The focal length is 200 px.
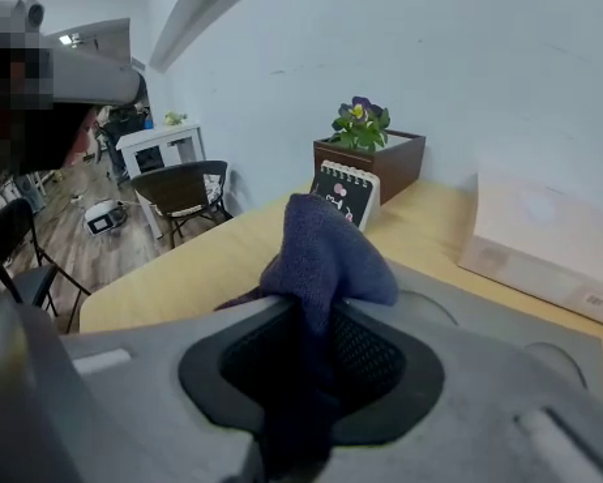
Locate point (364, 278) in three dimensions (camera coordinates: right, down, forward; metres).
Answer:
(0.035, 0.022, 0.109)

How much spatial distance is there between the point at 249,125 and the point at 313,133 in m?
0.393

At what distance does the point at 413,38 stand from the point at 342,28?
184 mm

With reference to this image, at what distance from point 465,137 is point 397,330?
1.331 ft

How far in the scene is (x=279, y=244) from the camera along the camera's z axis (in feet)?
0.864

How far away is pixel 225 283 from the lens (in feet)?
0.722

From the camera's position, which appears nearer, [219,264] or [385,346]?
[385,346]

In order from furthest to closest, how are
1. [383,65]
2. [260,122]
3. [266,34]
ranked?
[260,122]
[266,34]
[383,65]

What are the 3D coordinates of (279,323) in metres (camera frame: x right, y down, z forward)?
(-0.010, 0.038, 0.091)

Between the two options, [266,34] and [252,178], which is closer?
[266,34]

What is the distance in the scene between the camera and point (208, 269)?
0.238m

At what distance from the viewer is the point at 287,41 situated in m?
0.407

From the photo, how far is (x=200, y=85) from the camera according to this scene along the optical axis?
0.938 m

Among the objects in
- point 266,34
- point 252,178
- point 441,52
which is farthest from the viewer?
point 252,178

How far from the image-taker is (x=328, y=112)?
45.9 centimetres

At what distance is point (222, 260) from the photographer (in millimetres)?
248

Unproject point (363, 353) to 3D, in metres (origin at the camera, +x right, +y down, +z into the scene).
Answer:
(0.026, 0.051, 0.083)

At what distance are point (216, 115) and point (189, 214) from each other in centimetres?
58.7

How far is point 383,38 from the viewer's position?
256mm

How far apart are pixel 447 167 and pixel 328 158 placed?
260 mm

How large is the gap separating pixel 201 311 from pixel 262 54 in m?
0.782

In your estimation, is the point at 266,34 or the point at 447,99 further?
the point at 266,34

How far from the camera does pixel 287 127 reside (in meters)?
0.600
